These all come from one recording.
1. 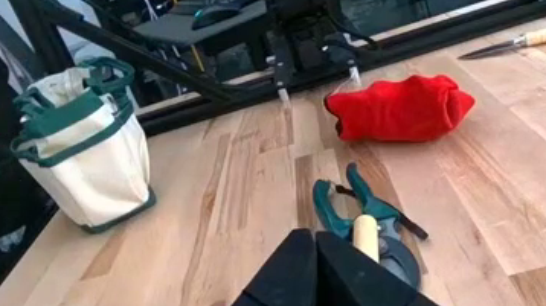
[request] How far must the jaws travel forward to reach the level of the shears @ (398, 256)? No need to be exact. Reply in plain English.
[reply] The forward distance from the fingertips along the gripper's axis to the shears @ (398, 256) is 20 cm.
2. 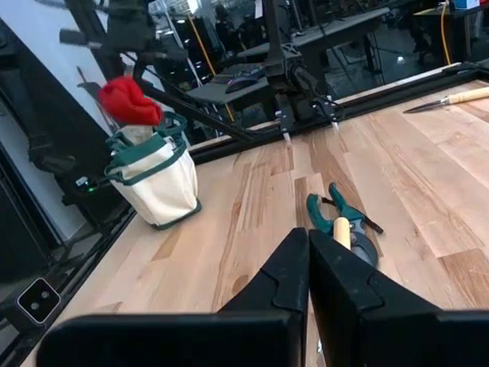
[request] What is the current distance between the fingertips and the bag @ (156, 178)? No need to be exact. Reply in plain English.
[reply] Measured at the fingertips, my distance to the bag @ (156, 178) is 44 cm.
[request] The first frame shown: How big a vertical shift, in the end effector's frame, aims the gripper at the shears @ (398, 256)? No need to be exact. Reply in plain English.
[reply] The tool-frame vertical offset from the gripper line to the shears @ (398, 256) comes out to 13 cm down.
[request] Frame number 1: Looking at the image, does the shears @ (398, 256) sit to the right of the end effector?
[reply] yep
